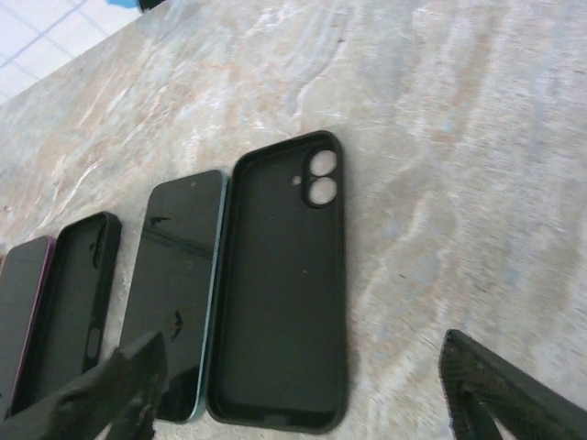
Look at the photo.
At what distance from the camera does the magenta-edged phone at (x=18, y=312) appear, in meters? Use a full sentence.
The camera is separated from the magenta-edged phone at (x=18, y=312) by 0.286 m.
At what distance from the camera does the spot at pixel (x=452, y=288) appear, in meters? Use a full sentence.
The camera is separated from the spot at pixel (x=452, y=288) by 0.150 m.
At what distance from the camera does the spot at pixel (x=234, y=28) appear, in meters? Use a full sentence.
The camera is separated from the spot at pixel (x=234, y=28) by 0.303 m.
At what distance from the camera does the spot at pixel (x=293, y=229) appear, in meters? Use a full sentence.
The camera is separated from the spot at pixel (x=293, y=229) by 0.197 m.
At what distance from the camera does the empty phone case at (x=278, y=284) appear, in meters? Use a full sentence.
The camera is separated from the empty phone case at (x=278, y=284) by 0.189 m.
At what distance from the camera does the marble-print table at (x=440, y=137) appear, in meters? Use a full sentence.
The camera is separated from the marble-print table at (x=440, y=137) by 0.177 m.
